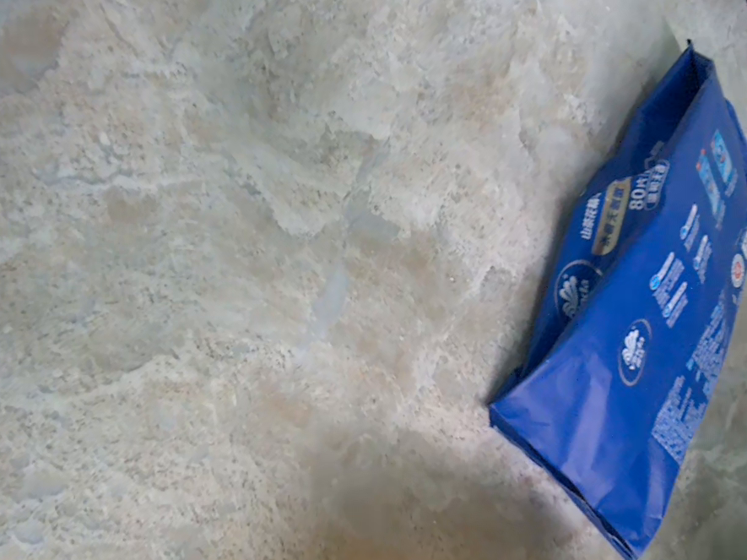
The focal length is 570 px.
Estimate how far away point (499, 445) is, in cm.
24.3
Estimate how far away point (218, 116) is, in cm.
18.1
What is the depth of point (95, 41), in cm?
16.2
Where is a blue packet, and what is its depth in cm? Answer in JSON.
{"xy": [601, 403], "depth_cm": 24.1}
